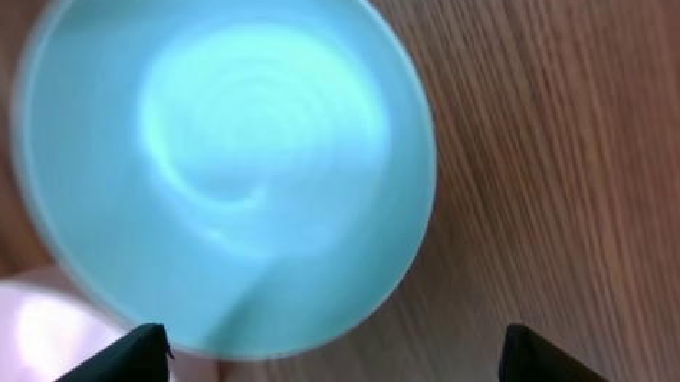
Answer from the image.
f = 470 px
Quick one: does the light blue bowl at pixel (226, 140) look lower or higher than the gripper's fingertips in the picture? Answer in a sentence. In the picture, the light blue bowl at pixel (226, 140) appears higher than the gripper's fingertips.
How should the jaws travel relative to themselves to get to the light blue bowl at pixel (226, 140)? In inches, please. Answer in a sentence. The fingertips need to go 1.6 inches to the left, 0.3 inches up and 3.7 inches forward.
